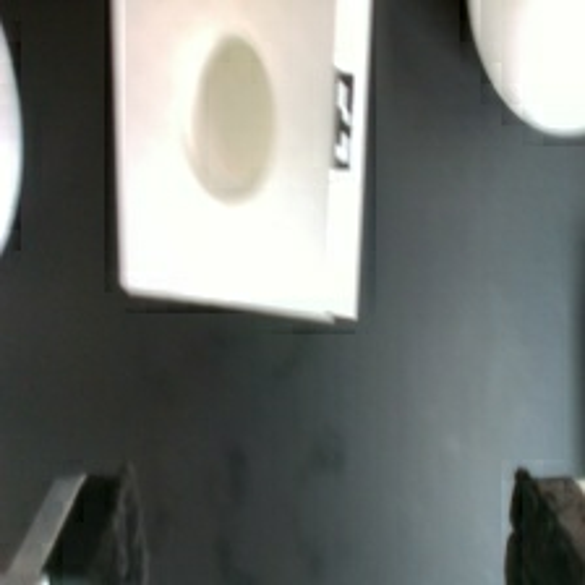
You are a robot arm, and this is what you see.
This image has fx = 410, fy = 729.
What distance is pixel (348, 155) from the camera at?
about 16.1 cm
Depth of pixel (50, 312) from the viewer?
about 17.8 cm
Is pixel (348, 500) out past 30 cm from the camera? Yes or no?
no
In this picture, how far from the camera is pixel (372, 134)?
about 16.6 cm
